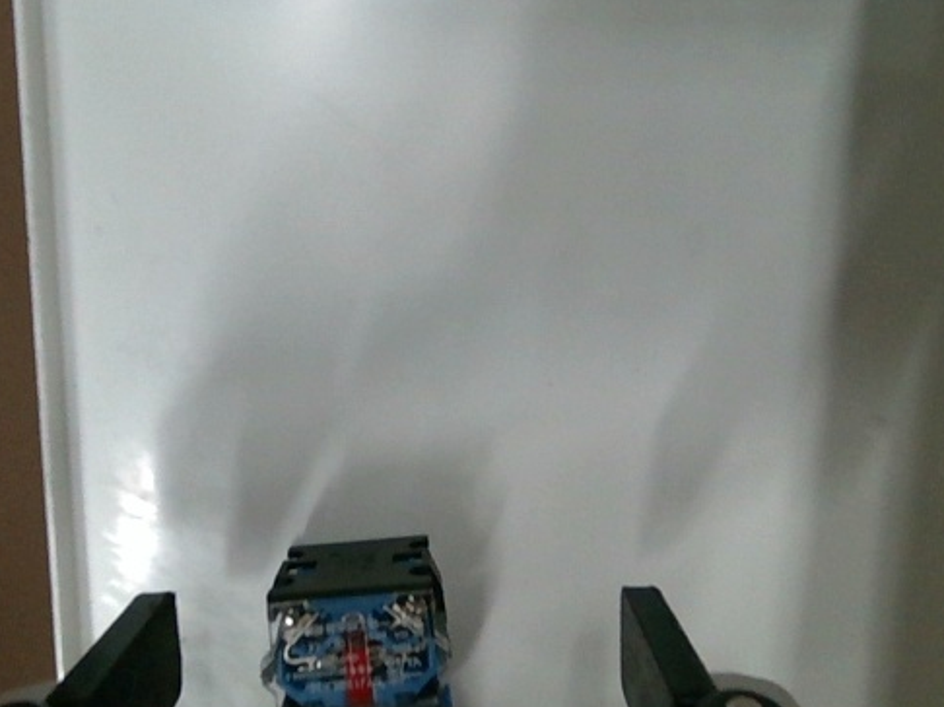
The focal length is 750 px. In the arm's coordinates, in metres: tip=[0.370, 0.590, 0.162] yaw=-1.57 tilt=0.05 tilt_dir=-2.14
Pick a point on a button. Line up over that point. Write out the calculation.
Button: at (358, 653)
Going straight down, the gripper lands at: (399, 602)
Gap right in the image ≈ -0.008 m
Gap up in the image ≈ -0.002 m
Image right, in the arm's axes = (cos(yaw), sin(yaw)) = (cos(-1.57), sin(-1.57)) = (0.001, -1.000)
Image up, in the arm's axes = (-sin(yaw), cos(yaw)) = (1.000, 0.001)
Move = gap right × image right + gap up × image up = -0.008 × (0.001, -1.000) + (-0.002) × (1.000, 0.001) = (-0.002, 0.008) m
Goal = tip + move = (0.370, 0.590) + (-0.002, 0.008) = (0.368, 0.598) m
Distance to move = √((-0.002)² + 0.008²) = 0.008 m
Lined up before the move (within 0.02 m)? 0.008 < 0.02, so yes
